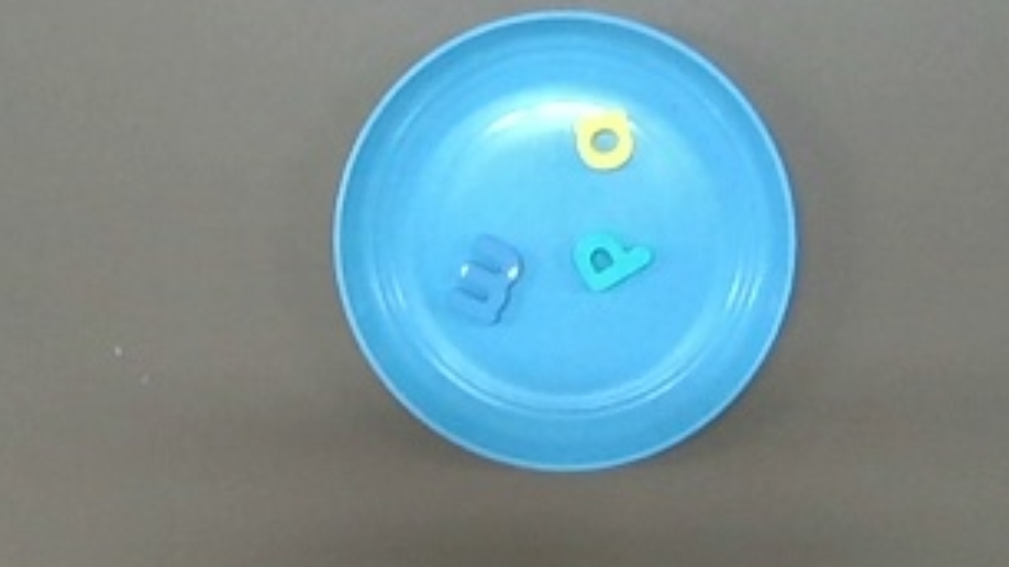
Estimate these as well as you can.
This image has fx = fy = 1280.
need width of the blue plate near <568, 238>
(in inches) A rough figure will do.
8 in.
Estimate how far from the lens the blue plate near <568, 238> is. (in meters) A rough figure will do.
0.56 m.
